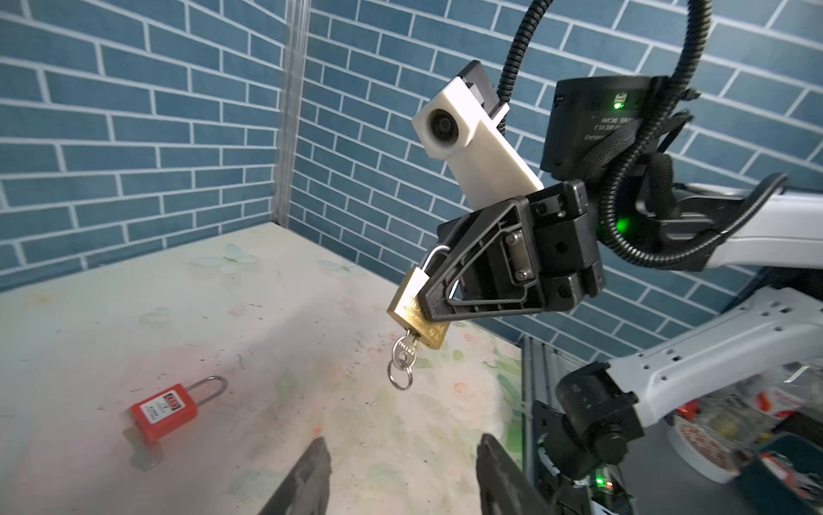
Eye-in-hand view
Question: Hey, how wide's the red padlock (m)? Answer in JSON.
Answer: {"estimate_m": 0.042}

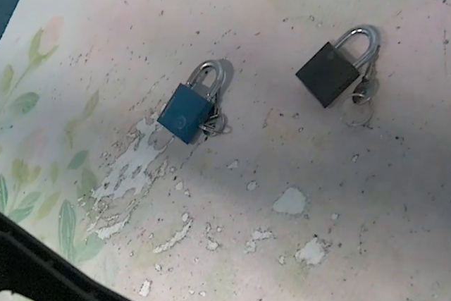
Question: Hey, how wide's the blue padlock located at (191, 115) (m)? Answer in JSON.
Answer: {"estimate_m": 0.041}

